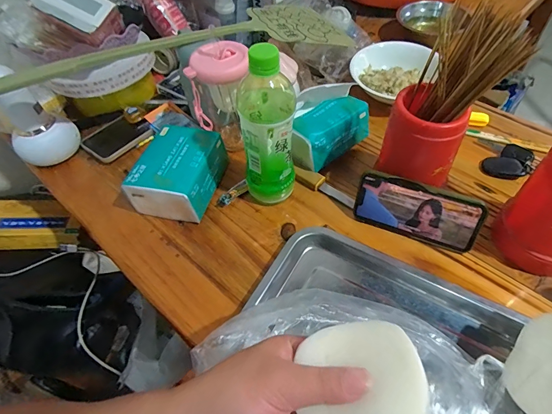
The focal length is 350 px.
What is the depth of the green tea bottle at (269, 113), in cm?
42.1
